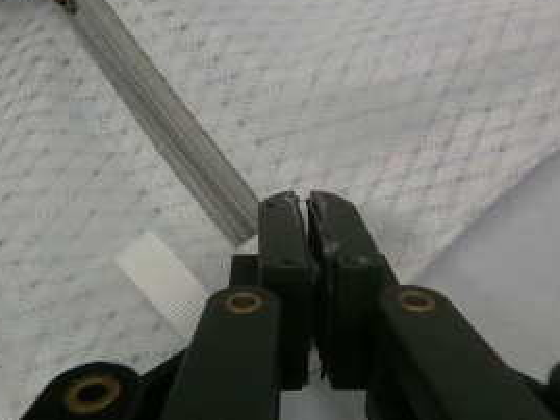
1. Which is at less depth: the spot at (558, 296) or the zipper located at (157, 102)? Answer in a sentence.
The spot at (558, 296) is the nearer one.
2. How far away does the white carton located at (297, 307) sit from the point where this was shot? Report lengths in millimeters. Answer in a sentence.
I can't find the white carton in this picture.
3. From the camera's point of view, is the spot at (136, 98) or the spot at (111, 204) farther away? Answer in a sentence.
The spot at (136, 98) is more distant.
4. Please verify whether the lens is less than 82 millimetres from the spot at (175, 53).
nope
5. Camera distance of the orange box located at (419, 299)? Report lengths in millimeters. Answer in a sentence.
I'd need a view that shows the orange box, and this one doesn't.
